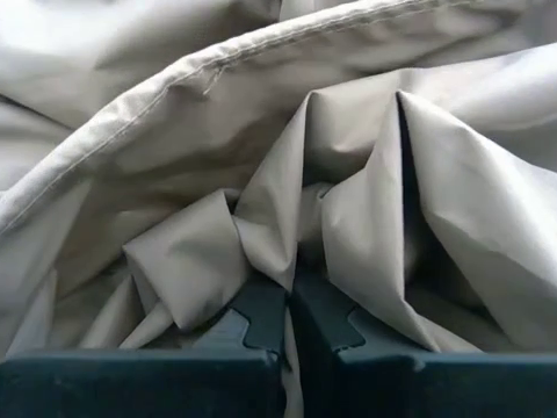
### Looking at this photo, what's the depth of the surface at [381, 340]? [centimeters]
6.2 cm

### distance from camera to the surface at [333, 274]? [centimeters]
8.7 cm

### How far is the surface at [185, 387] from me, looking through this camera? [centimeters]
3.4 cm

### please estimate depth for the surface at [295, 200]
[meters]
0.090 m

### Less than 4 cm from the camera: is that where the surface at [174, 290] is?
No

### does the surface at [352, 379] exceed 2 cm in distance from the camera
Yes

